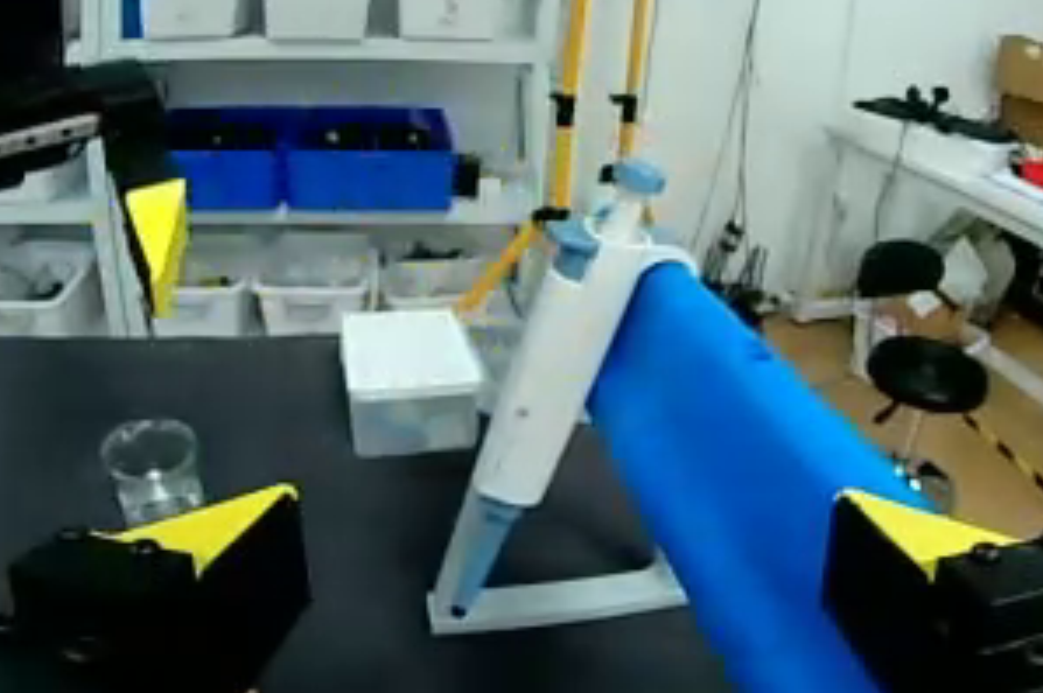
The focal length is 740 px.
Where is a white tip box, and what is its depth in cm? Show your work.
Position in the image: (411, 376)
Edge pixels: (343, 388), (483, 375)
Size in pixels = √((483 − 343)² + (388 − 375)²) = 141 px
Physical size ≈ 10.8 cm
Distance = focal length × physical size ÷ size in pixels = 740 × 10.8 ÷ 141 = 56.7 cm
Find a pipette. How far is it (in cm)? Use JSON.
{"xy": [561, 348], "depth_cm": 26.1}
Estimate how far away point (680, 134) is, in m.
2.57
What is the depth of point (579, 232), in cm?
25.1
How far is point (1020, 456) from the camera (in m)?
1.86
